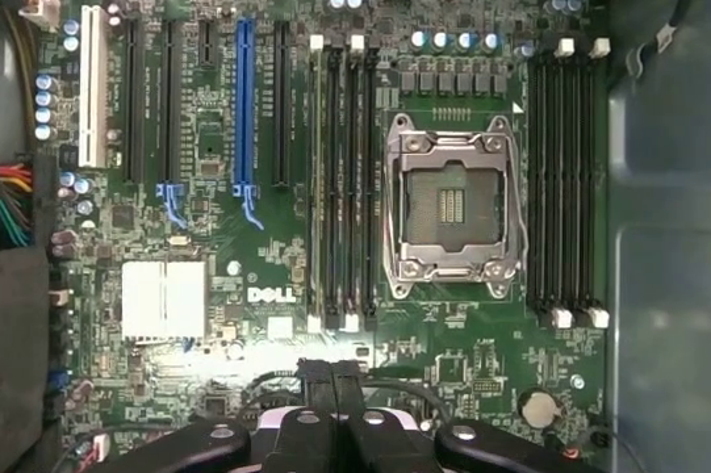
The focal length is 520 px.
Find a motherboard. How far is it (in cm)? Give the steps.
Position in the image: (330, 153)
Opposite edges: (58, 186), (604, 184)
Span in pixels = √((604 − 58)² + (186 − 184)²) = 546 px
Real span ≈ 30.5 cm
Depth = focal length × real span ÷ span in pixels = 520 × 30.5 ÷ 546 = 29.0 cm
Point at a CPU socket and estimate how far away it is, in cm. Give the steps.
Position in the image: (454, 212)
Opposite edges: (454, 133), (454, 281)
Span in pixels = 281 − 133 = 148 px
Real span ≈ 8.2 cm
Depth = focal length × real span ÷ span in pixels = 520 × 8.2 ÷ 148 = 28.8 cm
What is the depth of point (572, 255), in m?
0.290
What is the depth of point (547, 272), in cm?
28.9
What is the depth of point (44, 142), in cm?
28.5
